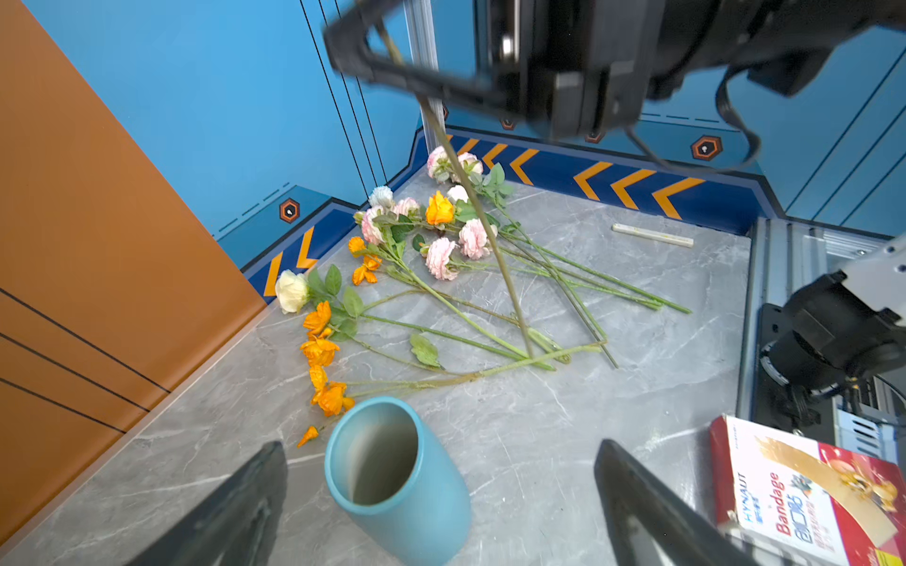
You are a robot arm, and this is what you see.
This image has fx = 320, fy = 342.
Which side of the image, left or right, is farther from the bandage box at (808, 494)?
left
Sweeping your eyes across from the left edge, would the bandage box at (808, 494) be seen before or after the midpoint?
after
